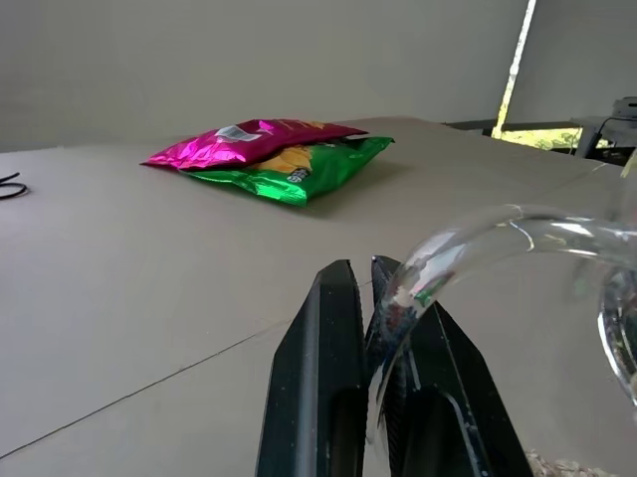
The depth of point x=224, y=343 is 8 in.
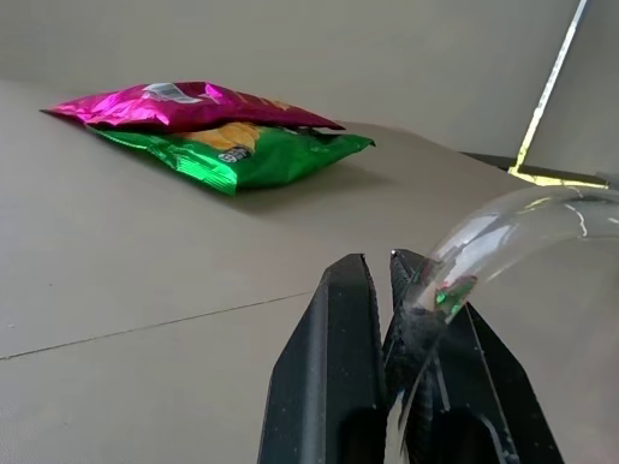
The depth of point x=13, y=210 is 9 in.
